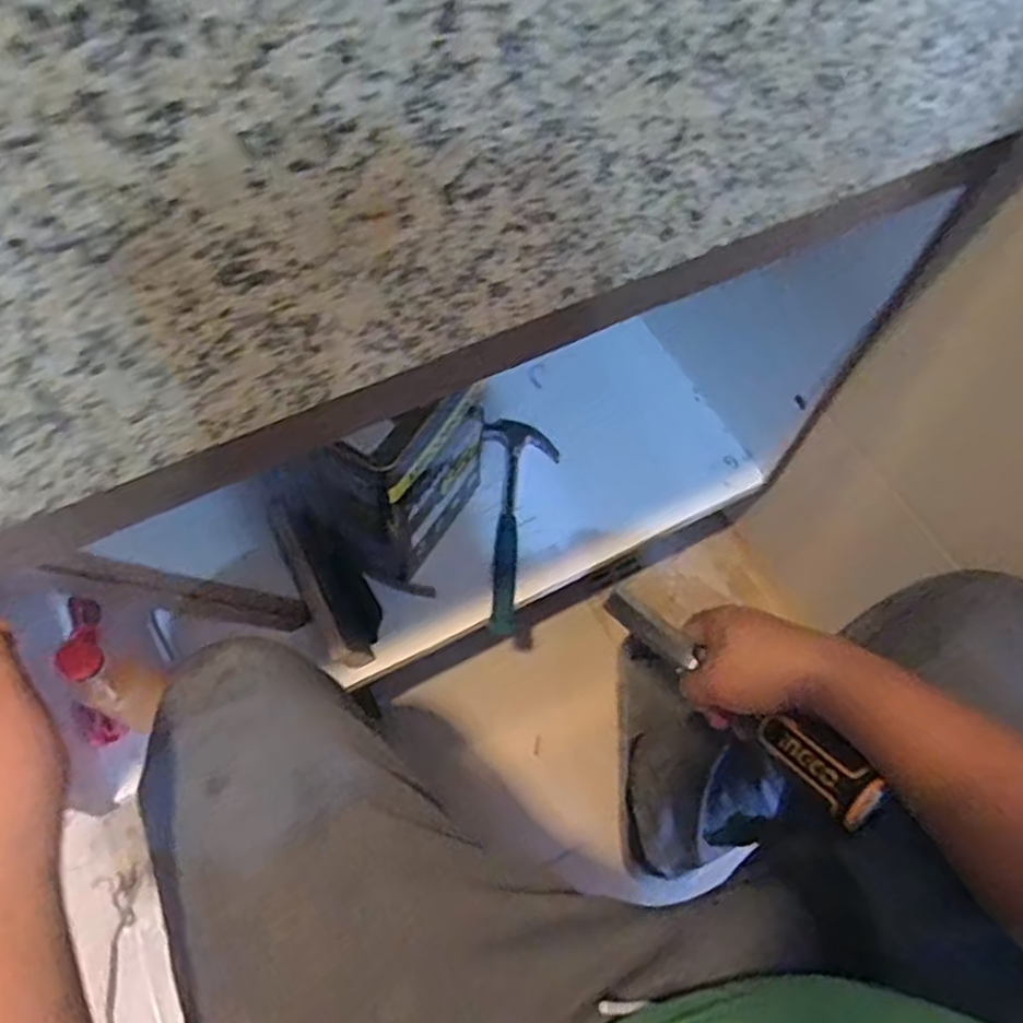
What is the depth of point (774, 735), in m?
0.54
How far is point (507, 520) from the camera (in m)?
0.85
